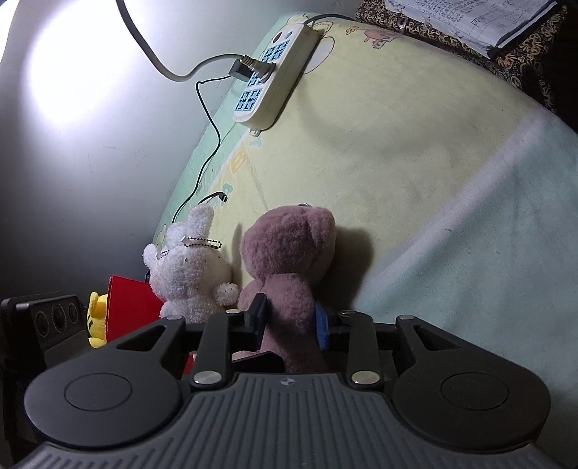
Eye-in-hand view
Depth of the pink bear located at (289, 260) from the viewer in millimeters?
Approx. 147 millimeters
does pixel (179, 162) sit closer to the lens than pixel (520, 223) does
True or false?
False
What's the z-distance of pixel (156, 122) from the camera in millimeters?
Approx. 569 millimeters
